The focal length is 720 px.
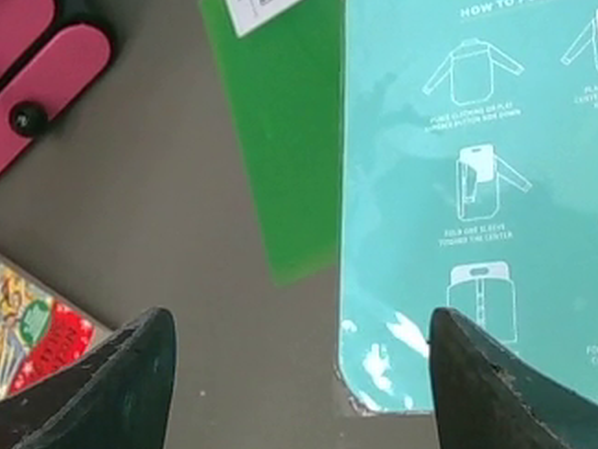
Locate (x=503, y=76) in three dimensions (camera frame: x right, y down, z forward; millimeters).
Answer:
(119, -86, 417)

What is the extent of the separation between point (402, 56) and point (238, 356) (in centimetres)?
21.5

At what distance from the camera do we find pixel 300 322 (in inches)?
17.07

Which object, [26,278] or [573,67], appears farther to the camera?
[26,278]

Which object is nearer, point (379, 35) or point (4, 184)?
point (379, 35)

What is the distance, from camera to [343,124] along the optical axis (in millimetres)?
465

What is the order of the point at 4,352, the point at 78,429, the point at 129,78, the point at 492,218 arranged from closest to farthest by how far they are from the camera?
1. the point at 78,429
2. the point at 492,218
3. the point at 4,352
4. the point at 129,78

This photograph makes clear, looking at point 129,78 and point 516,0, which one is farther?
point 129,78

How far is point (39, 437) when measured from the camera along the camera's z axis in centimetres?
8.2

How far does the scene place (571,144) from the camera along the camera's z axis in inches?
15.12

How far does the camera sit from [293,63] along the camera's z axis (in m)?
0.502

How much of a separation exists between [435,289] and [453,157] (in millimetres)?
79

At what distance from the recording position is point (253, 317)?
17.81 inches

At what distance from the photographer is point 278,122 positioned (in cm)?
49.3

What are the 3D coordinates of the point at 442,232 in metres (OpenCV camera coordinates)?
(0.081, 0.005, 0.405)

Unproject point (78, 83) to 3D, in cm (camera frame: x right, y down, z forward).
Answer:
(-18.1, -11.6, 59.6)

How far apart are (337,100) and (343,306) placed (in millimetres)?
138

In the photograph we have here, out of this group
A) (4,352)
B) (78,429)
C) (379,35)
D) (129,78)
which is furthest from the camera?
(129,78)

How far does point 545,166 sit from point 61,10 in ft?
1.243

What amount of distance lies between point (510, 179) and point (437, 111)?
66 millimetres

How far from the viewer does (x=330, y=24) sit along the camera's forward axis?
49.6 cm

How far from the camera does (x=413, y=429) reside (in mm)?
378

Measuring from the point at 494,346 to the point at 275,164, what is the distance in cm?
37.2
